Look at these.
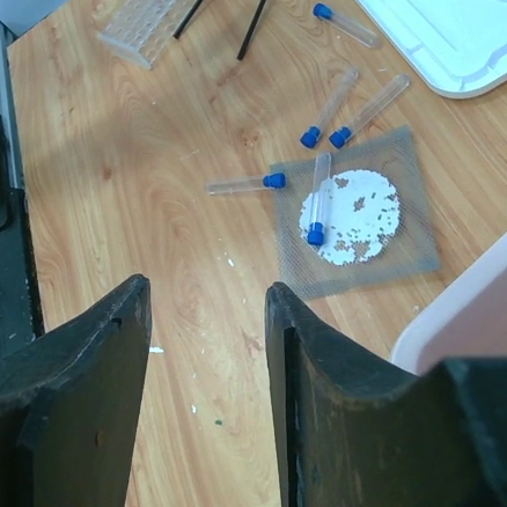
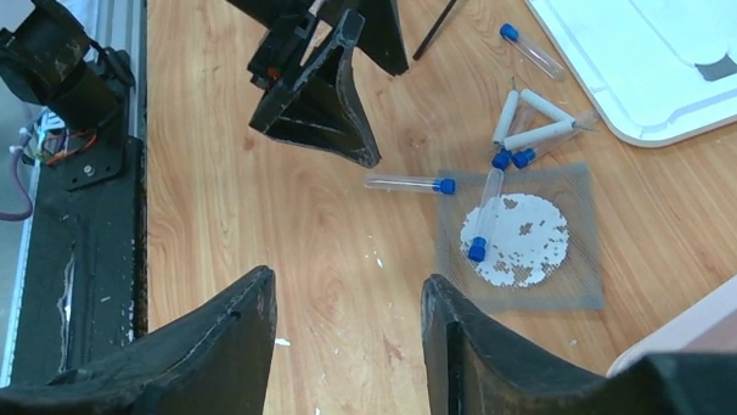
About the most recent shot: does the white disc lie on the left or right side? right
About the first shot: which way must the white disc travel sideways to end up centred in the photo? left
